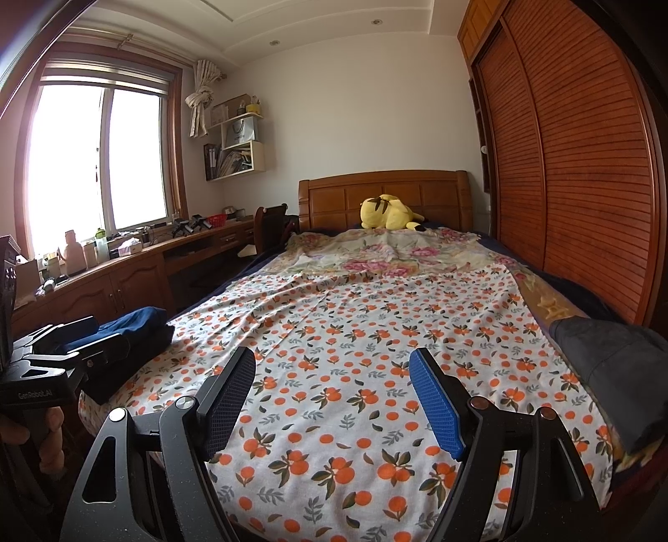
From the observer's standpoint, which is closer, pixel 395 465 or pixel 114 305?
pixel 395 465

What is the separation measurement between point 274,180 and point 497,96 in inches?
78.17

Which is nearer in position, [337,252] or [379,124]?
[337,252]

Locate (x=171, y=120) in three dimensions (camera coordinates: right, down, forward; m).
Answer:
(-1.354, -1.383, 1.516)

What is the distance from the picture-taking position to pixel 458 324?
0.596 m

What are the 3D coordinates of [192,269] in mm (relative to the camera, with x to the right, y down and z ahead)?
(-965, -102, 1592)

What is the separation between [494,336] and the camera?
0.513 metres

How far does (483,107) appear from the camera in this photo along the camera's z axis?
1273 millimetres

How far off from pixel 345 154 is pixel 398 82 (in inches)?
34.18

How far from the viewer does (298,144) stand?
6.731ft

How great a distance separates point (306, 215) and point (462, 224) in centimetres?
130.6

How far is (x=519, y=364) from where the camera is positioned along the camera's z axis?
399mm

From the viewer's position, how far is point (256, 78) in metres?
1.867

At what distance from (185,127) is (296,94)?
1.055m

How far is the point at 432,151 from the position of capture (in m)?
1.845

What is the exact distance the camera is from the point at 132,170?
1.351m

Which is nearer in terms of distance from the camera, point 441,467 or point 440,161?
point 441,467

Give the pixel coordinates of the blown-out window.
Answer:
[100,158]
